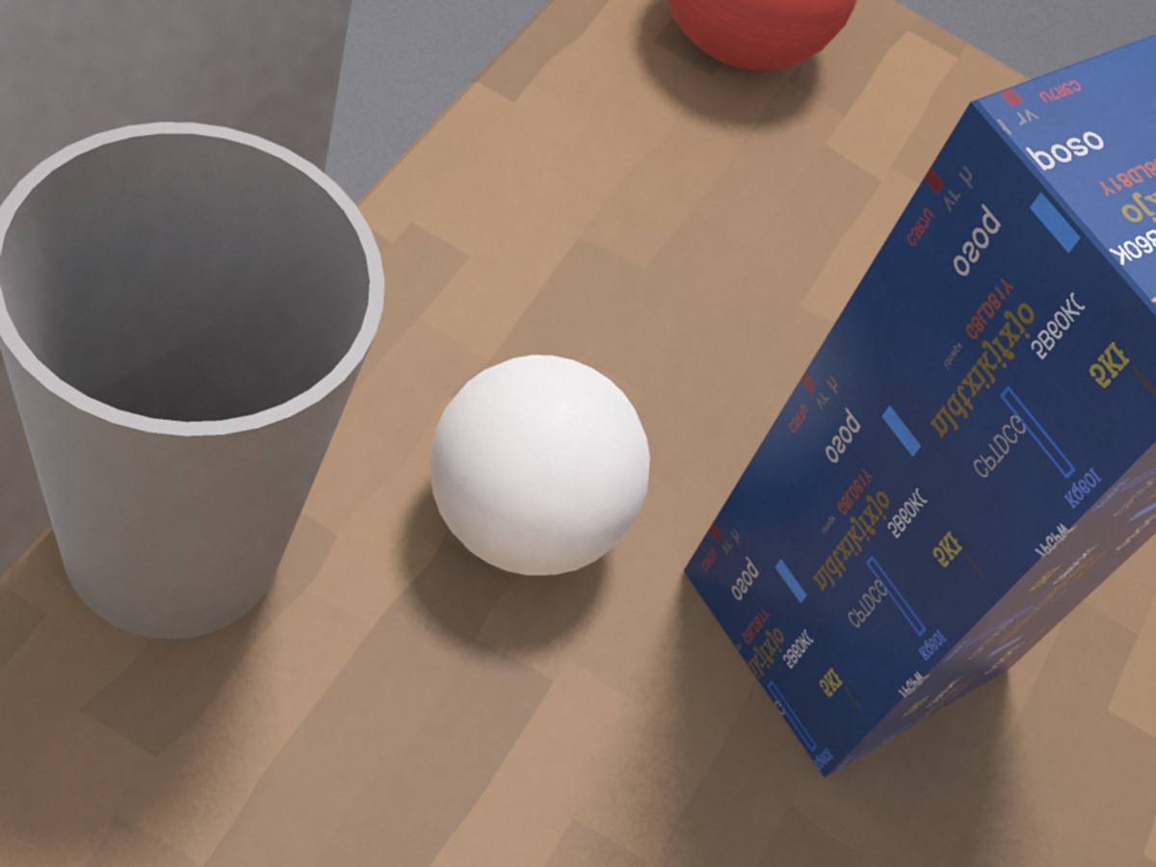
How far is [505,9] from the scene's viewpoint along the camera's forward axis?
1490mm

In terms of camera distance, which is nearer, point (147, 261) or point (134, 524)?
point (134, 524)

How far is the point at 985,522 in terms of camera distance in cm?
34.0

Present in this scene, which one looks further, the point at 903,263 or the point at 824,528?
the point at 824,528

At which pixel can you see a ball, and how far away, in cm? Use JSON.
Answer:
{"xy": [539, 465], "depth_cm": 40.0}

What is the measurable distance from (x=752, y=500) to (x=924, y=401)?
78 millimetres

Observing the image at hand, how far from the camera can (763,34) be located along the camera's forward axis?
1.742 feet

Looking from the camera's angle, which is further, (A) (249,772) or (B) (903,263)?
(A) (249,772)

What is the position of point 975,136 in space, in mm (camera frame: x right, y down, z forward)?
(73, -55, 304)

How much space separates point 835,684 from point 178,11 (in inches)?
14.55

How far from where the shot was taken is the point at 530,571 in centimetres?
42.0

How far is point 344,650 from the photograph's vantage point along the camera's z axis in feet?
1.377

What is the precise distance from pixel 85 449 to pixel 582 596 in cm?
16.0

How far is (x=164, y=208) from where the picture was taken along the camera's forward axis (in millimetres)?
364

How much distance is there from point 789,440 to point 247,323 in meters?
0.131

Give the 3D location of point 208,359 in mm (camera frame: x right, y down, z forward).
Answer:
(-90, -18, 405)

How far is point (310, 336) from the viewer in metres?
0.379

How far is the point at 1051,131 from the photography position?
30.2 cm
